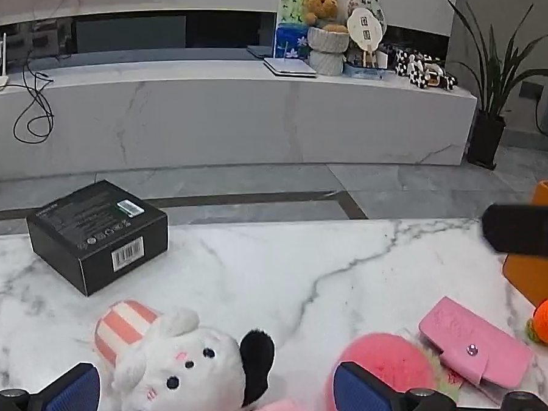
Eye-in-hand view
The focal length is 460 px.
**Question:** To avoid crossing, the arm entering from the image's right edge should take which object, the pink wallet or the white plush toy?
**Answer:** the pink wallet

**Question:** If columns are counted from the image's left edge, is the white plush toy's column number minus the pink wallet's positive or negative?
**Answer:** negative

